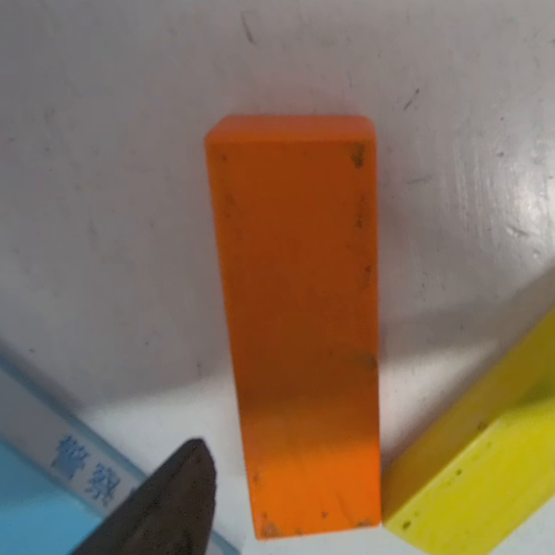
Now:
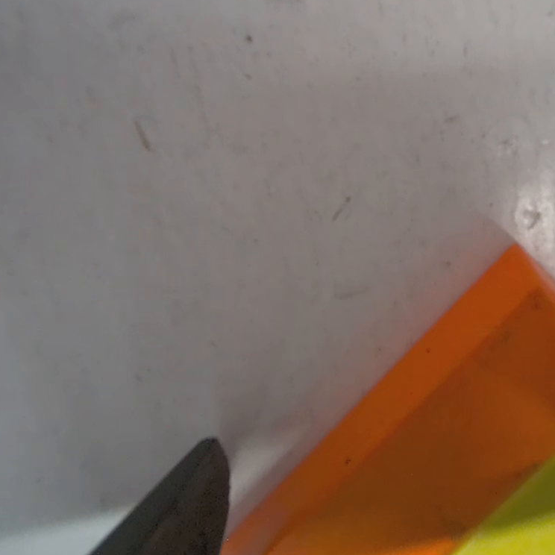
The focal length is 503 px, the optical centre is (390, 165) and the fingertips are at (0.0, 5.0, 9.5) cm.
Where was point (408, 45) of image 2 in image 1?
out of view
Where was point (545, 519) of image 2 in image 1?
out of view
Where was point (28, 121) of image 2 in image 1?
[154, 14]
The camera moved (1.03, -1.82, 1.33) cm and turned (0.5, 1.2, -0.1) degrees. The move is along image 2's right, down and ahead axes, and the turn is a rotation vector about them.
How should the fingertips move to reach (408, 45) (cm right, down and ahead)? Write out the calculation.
In image 1: out of view, so can't triangulate
Depth by eye ≈ 7.9 cm
Right of the camera = (x − centre x) × depth / focal length = (408 − 390) × 7.9 / 503 = 0.3 cm
Down from the camera = (y − centre y) × depth / focal length = (45 − 165) × 7.9 / 503 = -1.9 cm
From the fingertips = (right, down, depth) − fingertips = (0.3, -1.9, 7.9) − (0.0, 5.0, 9.5) = (0.3, -6.9, -1.6) cm
If I closed now, would that point be between the fingertips? no
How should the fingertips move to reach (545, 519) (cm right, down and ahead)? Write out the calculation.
In image 1: out of view, so can't triangulate
Depth by eye ≈ 9.4 cm
Right of the camera ≈ 2.9 cm
Down from the camera ≈ 6.2 cm
From the fingertips = (right, down, depth) − fingertips = (2.9, 6.2, 9.4) − (0.0, 5.0, 9.5) = (2.9, 1.2, -0.1) cm
If I closed now, would that point be between the fingertips? maybe
